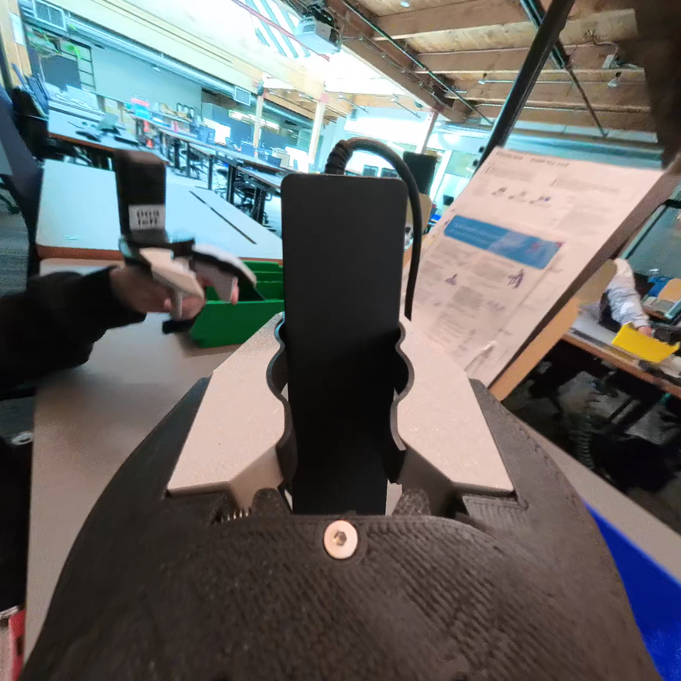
Q1. The spot at column 128, row 33 or the leaning poster board at pixel column 508, row 265, which one's closer?
A1. leaning poster board at pixel column 508, row 265

Q2. camera to the green bin at pixel column 236, row 324 distance pls
(in centimetres) Digits only.
A2. 54.3

Q3. Give me the range from the camera to the spot at column 614, row 265. (in centimetres) Digits only.
A3. 127.3

